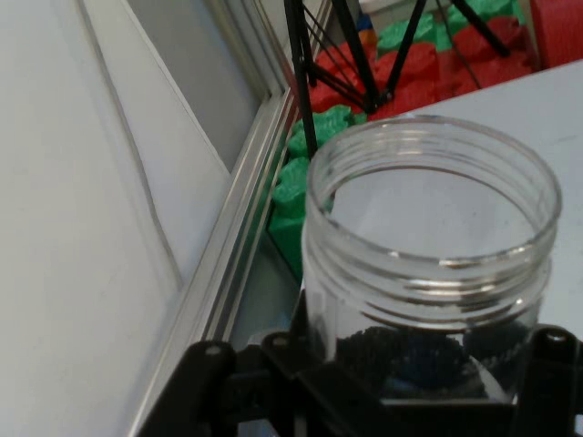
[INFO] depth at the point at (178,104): 86.2 cm.
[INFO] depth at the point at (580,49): 76.2 cm.
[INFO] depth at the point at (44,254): 57.1 cm.
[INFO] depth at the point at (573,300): 45.3 cm.
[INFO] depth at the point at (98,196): 66.3 cm.
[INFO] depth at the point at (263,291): 98.9 cm.
